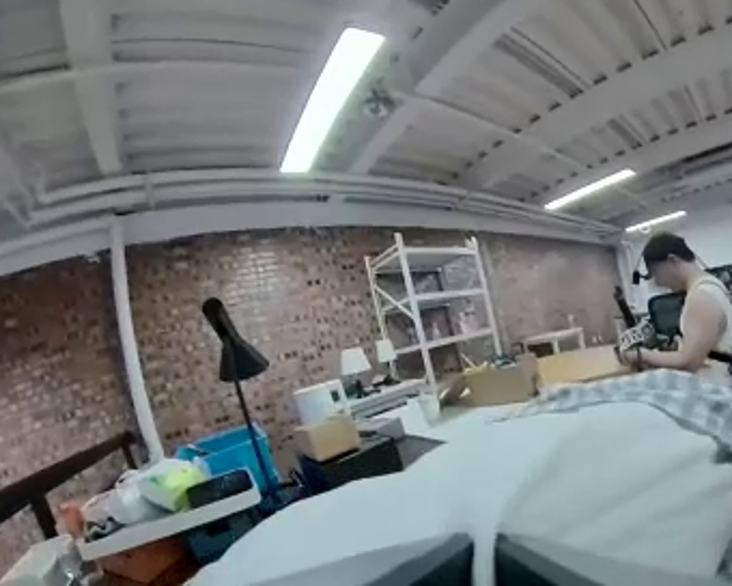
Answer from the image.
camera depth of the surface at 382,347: 2.61 m
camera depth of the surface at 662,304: 1.68 m
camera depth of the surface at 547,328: 4.39 m
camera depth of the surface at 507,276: 4.26 m
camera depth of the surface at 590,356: 1.52 m
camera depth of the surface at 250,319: 2.85 m
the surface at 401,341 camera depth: 3.30 m
